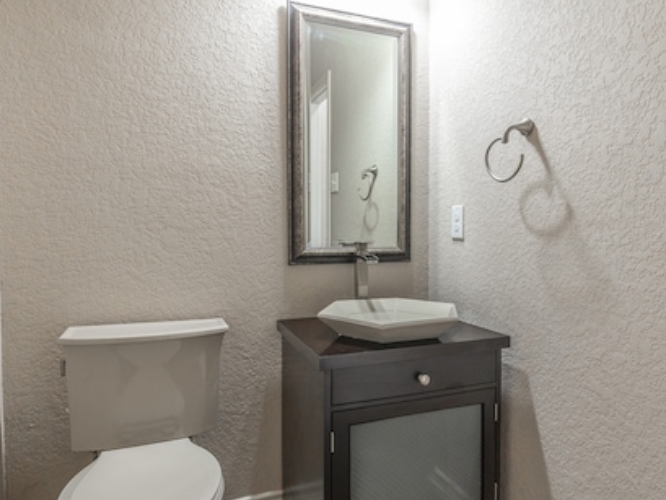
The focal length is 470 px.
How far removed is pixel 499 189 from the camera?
5.01ft

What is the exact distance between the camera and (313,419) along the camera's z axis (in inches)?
56.6

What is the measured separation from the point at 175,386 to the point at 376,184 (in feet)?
3.36

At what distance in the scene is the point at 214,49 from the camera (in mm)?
1705

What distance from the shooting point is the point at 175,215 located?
1.70 metres

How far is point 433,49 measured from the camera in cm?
191

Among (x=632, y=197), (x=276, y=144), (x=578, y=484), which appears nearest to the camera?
(x=632, y=197)

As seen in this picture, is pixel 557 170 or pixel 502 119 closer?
pixel 557 170

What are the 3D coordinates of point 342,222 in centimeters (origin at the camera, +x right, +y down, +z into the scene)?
(5, -11, 186)

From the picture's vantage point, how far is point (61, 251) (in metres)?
1.61

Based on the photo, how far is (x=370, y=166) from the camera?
188 centimetres

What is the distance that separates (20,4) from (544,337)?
1896mm

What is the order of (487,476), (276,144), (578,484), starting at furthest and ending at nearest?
1. (276,144)
2. (487,476)
3. (578,484)

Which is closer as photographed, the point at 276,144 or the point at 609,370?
the point at 609,370

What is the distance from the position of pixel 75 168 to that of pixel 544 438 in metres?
1.69

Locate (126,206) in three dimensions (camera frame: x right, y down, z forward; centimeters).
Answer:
(-68, -15, 165)

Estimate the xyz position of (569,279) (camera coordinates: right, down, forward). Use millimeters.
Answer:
(659, 82, 1249)

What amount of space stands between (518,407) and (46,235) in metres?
1.61

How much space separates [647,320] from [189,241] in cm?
142

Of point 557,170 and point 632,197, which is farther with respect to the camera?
point 557,170

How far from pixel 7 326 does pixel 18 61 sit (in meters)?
0.82

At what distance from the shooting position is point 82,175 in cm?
161

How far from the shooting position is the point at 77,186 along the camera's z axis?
1.61 m
